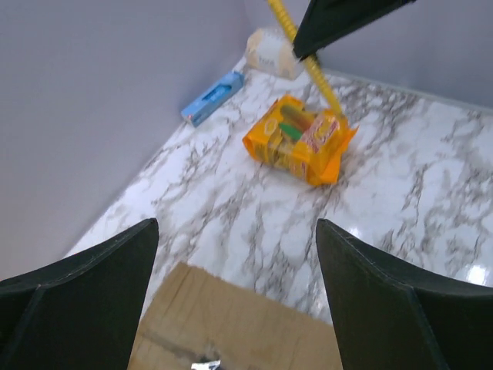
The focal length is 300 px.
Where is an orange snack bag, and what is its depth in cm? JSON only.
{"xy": [293, 139], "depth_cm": 51.6}
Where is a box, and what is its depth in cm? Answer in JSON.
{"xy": [199, 315], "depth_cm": 30.2}
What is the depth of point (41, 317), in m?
0.067
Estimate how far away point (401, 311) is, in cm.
6.7
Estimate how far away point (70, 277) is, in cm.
8.0
